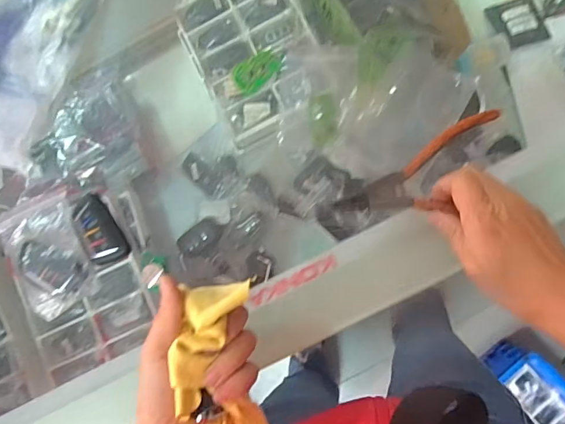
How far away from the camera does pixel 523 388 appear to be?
1.091 metres

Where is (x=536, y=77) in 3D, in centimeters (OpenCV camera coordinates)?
(35.9, -19.1, 62.7)

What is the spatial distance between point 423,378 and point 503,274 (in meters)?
0.308

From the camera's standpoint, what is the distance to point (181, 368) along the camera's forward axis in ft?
0.896

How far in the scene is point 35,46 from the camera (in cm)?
37.9

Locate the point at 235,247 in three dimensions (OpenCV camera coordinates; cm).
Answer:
(-7.4, 5.5, 65.9)

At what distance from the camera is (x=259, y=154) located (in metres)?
0.672

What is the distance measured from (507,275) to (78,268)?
0.340 m

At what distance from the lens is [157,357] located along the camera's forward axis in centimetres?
28.4

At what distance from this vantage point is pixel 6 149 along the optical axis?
0.369 m

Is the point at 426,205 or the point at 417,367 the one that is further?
the point at 417,367

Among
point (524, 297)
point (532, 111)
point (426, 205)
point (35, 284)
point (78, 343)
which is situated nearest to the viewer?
point (524, 297)

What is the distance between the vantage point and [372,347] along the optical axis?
1.223 metres

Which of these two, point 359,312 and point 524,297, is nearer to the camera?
point 524,297

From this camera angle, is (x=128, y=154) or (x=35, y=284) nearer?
(x=35, y=284)

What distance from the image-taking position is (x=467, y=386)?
50.2cm

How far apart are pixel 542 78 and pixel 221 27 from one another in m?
0.466

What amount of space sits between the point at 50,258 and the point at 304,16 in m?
0.477

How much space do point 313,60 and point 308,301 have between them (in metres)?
0.390

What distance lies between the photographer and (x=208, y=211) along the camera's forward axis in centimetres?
67.0

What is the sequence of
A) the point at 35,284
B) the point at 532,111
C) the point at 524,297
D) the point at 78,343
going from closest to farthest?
the point at 524,297, the point at 35,284, the point at 78,343, the point at 532,111

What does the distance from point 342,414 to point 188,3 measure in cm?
58.6

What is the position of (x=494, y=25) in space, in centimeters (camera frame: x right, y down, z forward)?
(31.6, -27.9, 65.6)
